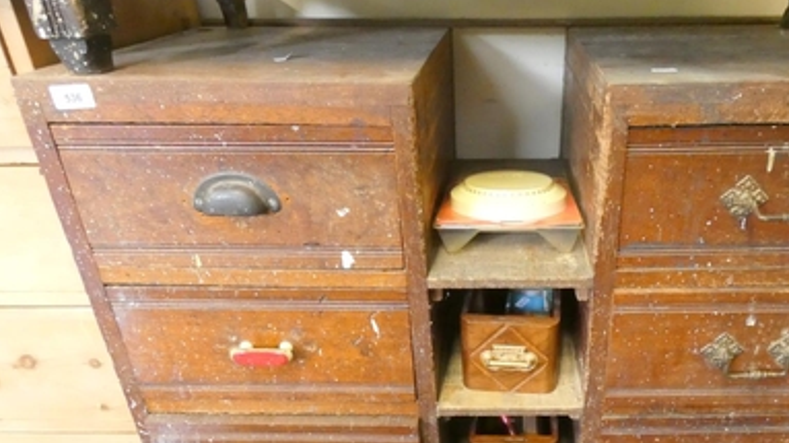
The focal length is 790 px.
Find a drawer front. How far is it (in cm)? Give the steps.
Position in the image: (233, 196)
Edges: (73, 188), (398, 213)
Size in pixels = √((398 - 73)² + (213 - 188)²) = 326 px
Actual size ≈ 37.7 cm
Depth = focal length × actual size / size in pixels = 790 × 37.7 / 326 = 91.4 cm
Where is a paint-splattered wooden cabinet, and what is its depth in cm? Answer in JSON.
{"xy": [266, 291], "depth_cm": 97.3}
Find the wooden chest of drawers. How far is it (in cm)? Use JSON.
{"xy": [750, 291], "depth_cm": 97.2}
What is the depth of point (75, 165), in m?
0.903
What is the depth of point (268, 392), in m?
1.050
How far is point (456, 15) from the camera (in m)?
1.270
